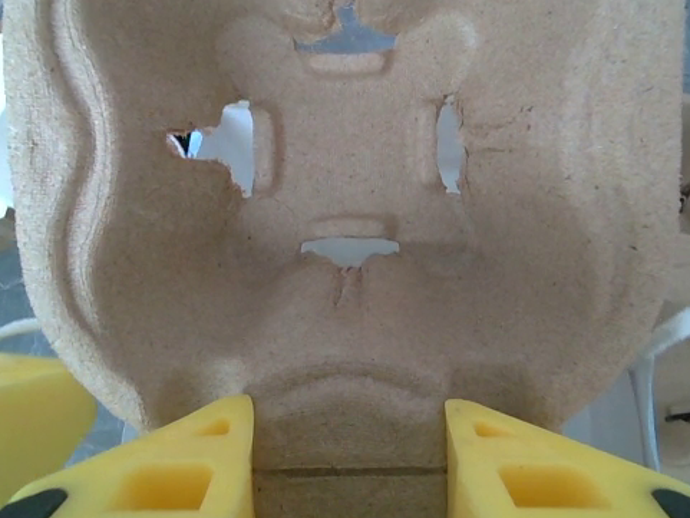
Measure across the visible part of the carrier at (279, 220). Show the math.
Real size ≈ 10.2 cm
Edges: (17, 220), (679, 220)
Size in pixels = 679 - 17 = 662 px
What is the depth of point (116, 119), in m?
0.089
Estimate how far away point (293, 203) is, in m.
0.120
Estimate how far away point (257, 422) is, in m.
0.084
